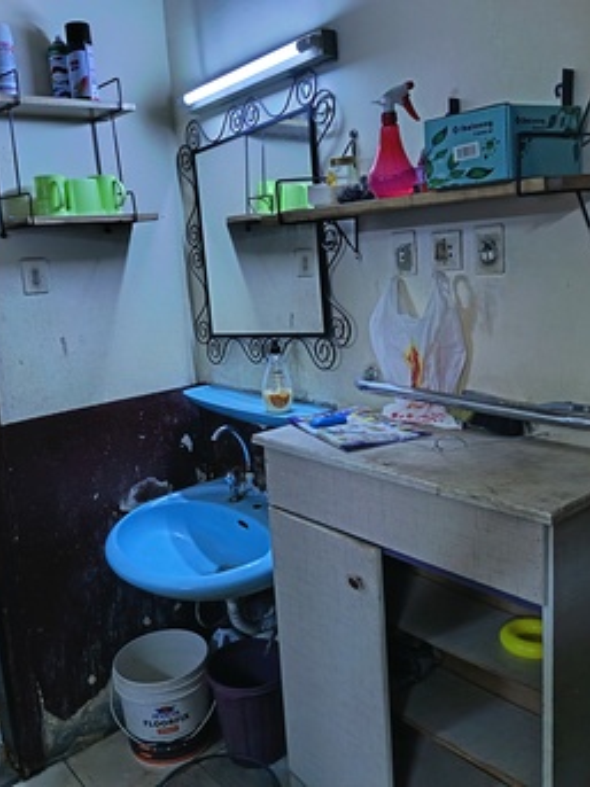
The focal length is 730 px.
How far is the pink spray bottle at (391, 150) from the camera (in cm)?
146.5
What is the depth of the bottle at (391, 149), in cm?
146.5
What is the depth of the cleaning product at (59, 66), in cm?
192.3
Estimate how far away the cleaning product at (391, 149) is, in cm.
146.5
